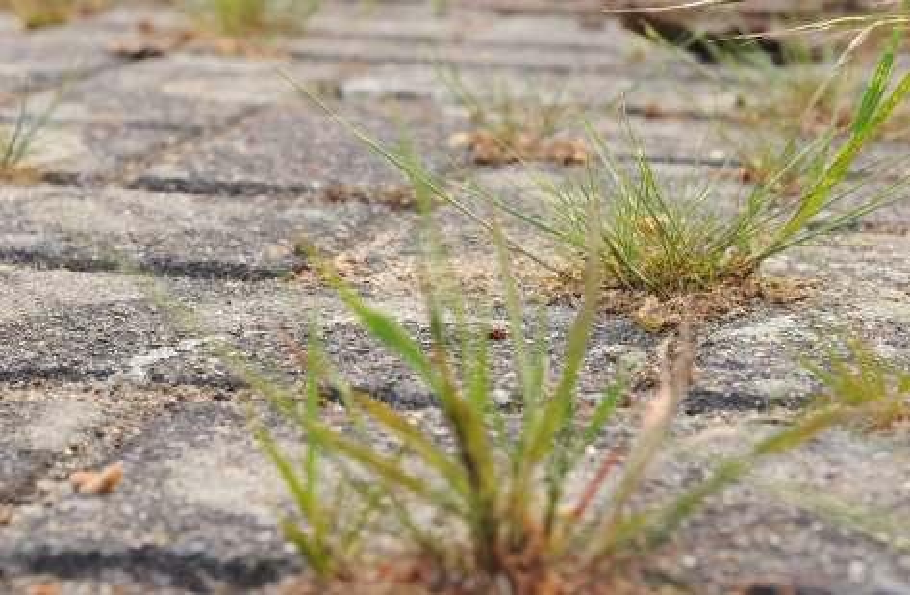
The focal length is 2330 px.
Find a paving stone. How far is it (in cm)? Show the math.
Pixel: (545, 89)
Opposite edges: (345, 81), (733, 97)
Apparent size = sqrt((733 - 345)^2 + (97 - 81)^2) = 388 px
Real size ≈ 20.1 cm
Depth = focal length * real size / apparent size = 2330 * 20.1 / 388 = 120.7 cm
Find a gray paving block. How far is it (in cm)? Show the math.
Pixel: (455, 54)
Opposite edges: (289, 47), (628, 62)
Apparent size = sqrt((628 - 289)^2 + (62 - 47)^2) = 339 px
Real size ≈ 19.7 cm
Depth = focal length * real size / apparent size = 2330 * 19.7 / 339 = 135.4 cm
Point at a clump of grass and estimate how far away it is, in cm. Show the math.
Pixel: (687, 218)
Opposite edges: (433, 195), (889, 189)
Apparent size = sqrt((889 - 433)^2 + (195 - 189)^2) = 456 px
Real size ≈ 15.8 cm
Depth = focal length * real size / apparent size = 2330 * 15.8 / 456 = 80.7 cm
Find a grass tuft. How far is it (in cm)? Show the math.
Pixel: (489, 451)
Opposite edges: (264, 439), (824, 428)
Apparent size = sqrt((824 - 264)^2 + (439 - 428)^2) = 560 px
Real size ≈ 15.3 cm
Depth = focal length * real size / apparent size = 2330 * 15.3 / 560 = 63.7 cm
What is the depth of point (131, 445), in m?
0.72
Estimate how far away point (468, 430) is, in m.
0.62
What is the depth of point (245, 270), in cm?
86.3
